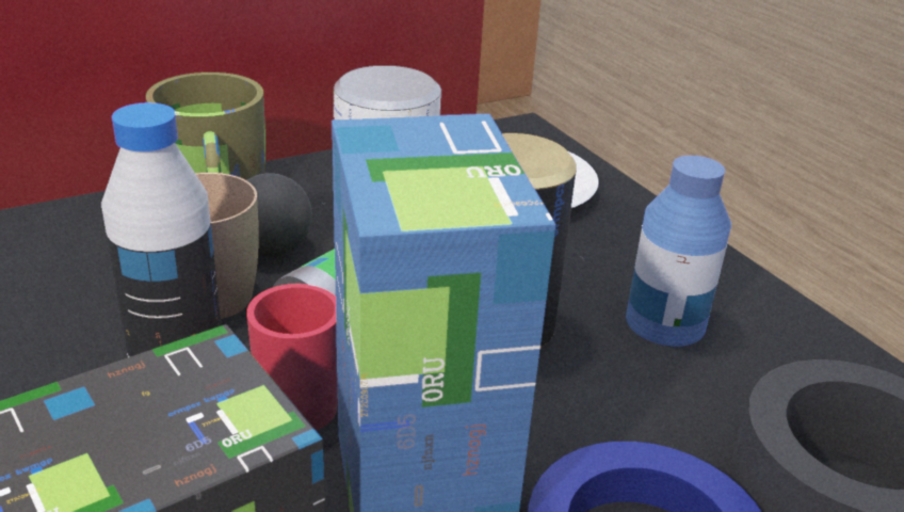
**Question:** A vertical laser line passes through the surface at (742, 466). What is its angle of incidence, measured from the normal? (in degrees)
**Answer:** Roughly 90°

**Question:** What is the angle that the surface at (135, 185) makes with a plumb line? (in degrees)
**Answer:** Roughly 24°

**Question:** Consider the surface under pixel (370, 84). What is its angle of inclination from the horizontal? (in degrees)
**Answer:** Roughly 0°

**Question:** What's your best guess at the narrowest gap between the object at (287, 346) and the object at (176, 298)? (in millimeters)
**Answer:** Roughly 34 mm

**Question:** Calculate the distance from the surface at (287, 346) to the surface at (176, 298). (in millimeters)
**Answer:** Roughly 74 mm

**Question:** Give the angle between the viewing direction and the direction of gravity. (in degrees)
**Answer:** Roughly 58°

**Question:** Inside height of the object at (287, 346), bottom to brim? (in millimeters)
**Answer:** Roughly 64 mm

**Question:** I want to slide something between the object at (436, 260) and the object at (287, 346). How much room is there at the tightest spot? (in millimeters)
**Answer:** Roughly 7 mm

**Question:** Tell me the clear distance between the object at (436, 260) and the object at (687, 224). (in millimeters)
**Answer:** Roughly 142 mm

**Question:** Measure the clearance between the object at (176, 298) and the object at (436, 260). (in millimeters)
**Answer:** Roughly 89 mm

